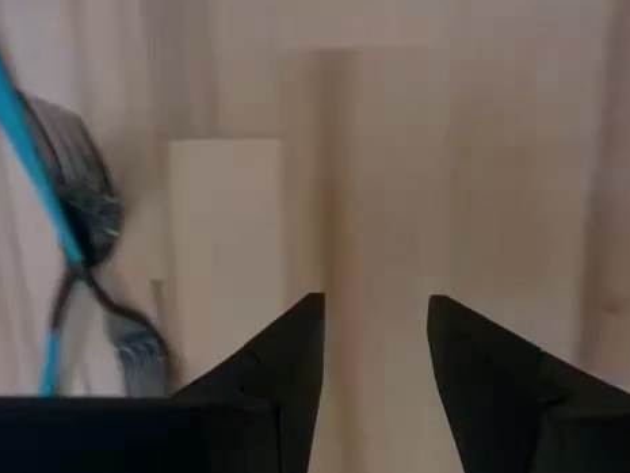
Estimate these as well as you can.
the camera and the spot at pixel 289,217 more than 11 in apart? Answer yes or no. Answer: no
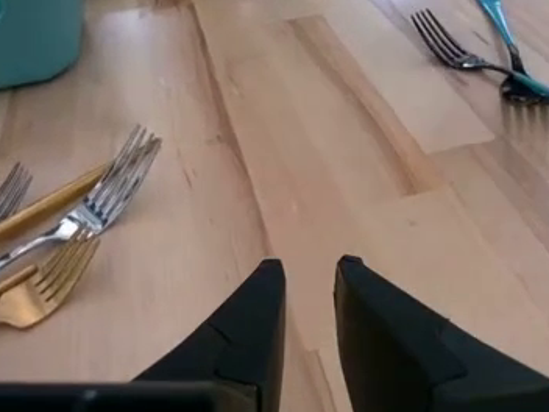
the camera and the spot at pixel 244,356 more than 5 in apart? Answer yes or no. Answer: no
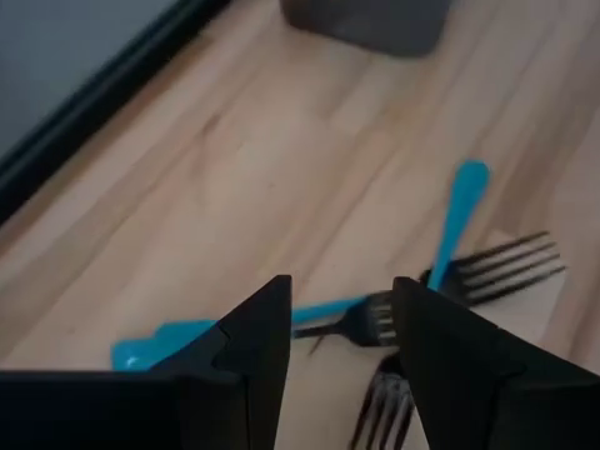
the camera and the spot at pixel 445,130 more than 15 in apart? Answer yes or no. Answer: no
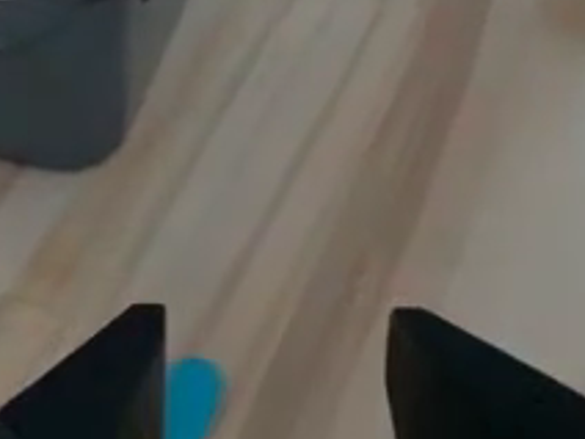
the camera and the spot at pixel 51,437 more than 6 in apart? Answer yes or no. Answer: no
